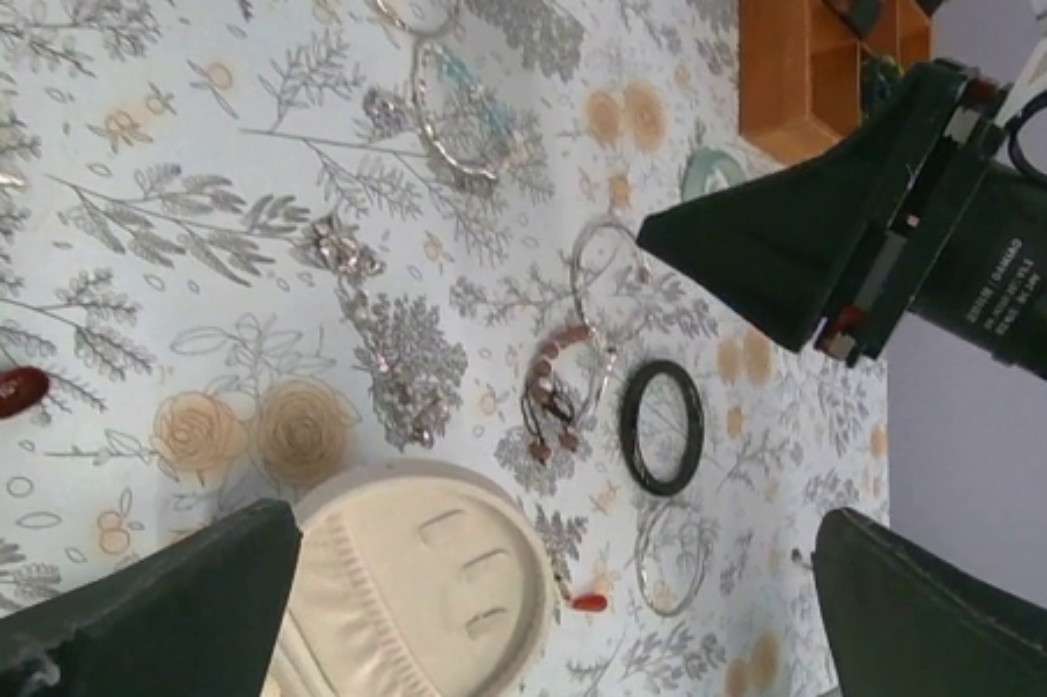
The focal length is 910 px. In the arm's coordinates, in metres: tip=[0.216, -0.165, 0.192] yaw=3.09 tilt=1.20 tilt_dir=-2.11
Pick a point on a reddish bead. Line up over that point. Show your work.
Reddish bead: at (17, 390)
Going straight down, the gripper lands at: (63, 505)
Error right in the picture ≈ -0.017 m
Error up in the picture ≈ 0.032 m
Picture right, in the arm's axes = (cos(yaw), sin(yaw)) = (cos(3.09), sin(3.09)) = (-0.999, 0.052)
Picture up, in the arm's axes = (-sin(yaw), cos(yaw)) = (-0.052, -0.999)
Move = error right × picture right + error up × picture up = -0.017 × (-0.999, 0.052) + 0.032 × (-0.052, -0.999) = (0.015, -0.033) m
Goal = tip + move = (0.216, -0.165) + (0.015, -0.033) = (0.231, -0.198) m
Distance to move = √(0.015² + (-0.033)²) = 0.036 m
Lined up to begin with (within 0.02 m)? 0.036 ≥ 0.02, so no
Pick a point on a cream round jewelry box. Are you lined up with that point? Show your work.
Cream round jewelry box: at (425, 591)
Going straight down, the gripper lands at: (63, 505)
Error right in the picture ≈ 0.100 m
Error up in the picture ≈ -0.030 m
Picture right, in the arm's axes = (cos(yaw), sin(yaw)) = (cos(3.09), sin(3.09)) = (-0.999, 0.052)
Picture up, in the arm's axes = (-sin(yaw), cos(yaw)) = (-0.052, -0.999)
Move = error right × picture right + error up × picture up = 0.100 × (-0.999, 0.052) + (-0.030) × (-0.052, -0.999) = (-0.098, 0.035) m
Goal = tip + move = (0.216, -0.165) + (-0.098, 0.035) = (0.118, -0.130) m
Distance to move = √((-0.098)² + 0.035²) = 0.104 m
Lined up (within 0.02 m)? 0.104 ≥ 0.02, so no
